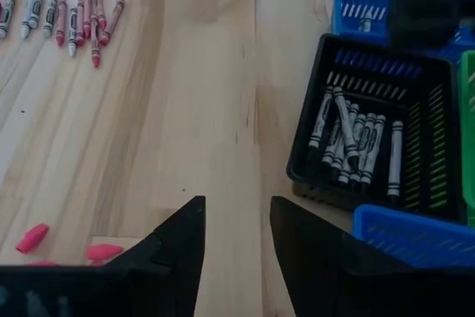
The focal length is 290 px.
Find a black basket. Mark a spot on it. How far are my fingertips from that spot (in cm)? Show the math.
Where the fingertips would meet: pixel (243, 210), depth ~ 11.0 cm
Black basket: pixel (308, 150), depth ~ 25.4 cm
Forward = object depth - fingertip depth = 25.4 - 11.0 = 14.4 cm
Right of the fingertips ~ 7.1 cm
Down from the fingertips ~ -2.9 cm
Total distance = sqrt(forward**2 + right**2 + down**2) = sqrt(14.4**2 + 7.1**2 + (-2.9)**2) = 16.3 cm
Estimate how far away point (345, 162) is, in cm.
24.5
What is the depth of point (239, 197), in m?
0.242
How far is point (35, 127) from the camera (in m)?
0.282
